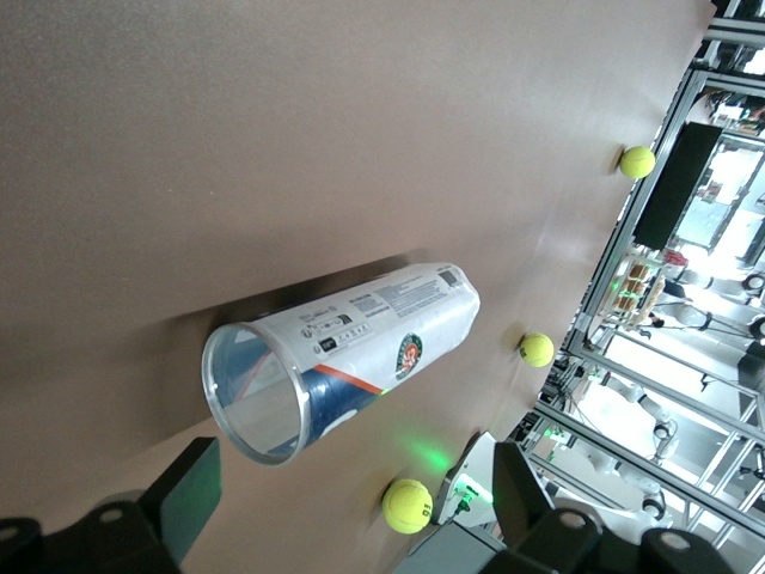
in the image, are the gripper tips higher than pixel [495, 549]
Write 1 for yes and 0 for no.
1

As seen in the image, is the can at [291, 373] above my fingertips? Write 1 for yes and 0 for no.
1

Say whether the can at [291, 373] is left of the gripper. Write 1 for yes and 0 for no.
1

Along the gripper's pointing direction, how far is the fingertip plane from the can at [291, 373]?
about 5.9 centimeters

